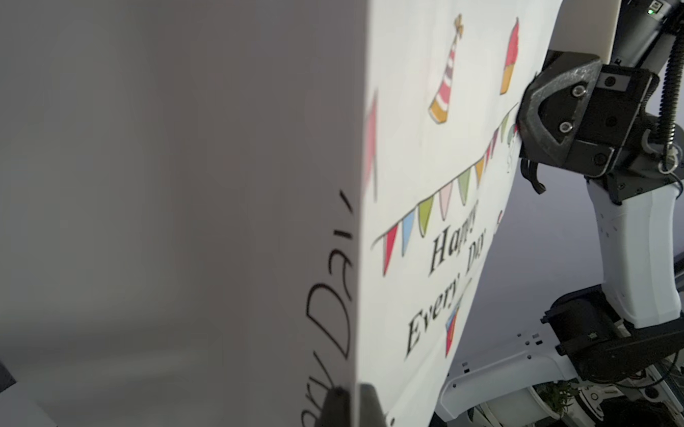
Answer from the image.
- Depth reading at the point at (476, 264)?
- The camera is 19.8 cm from the point at (476, 264).
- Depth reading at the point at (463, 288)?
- The camera is 18.4 cm from the point at (463, 288).
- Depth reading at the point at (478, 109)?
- The camera is 12.3 cm from the point at (478, 109).
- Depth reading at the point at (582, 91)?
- The camera is 19.3 cm from the point at (582, 91).
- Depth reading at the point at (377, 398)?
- The camera is 8.7 cm from the point at (377, 398).
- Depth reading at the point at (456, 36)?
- The camera is 8.2 cm from the point at (456, 36).
